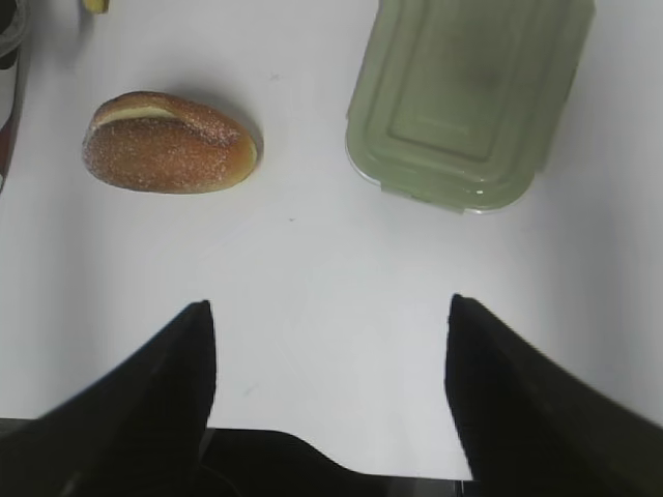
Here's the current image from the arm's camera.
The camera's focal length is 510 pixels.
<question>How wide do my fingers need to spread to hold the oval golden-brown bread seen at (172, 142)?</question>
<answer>Around 5.9 cm.</answer>
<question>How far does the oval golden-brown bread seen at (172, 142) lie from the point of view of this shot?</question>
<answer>Around 30.3 cm.</answer>
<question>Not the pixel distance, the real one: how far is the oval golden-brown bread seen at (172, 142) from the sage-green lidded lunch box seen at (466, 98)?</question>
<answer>Around 17.0 cm.</answer>
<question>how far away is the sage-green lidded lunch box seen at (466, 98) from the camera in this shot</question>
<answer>Around 25.9 cm.</answer>
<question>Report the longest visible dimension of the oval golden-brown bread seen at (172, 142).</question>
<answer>Around 10.7 cm.</answer>
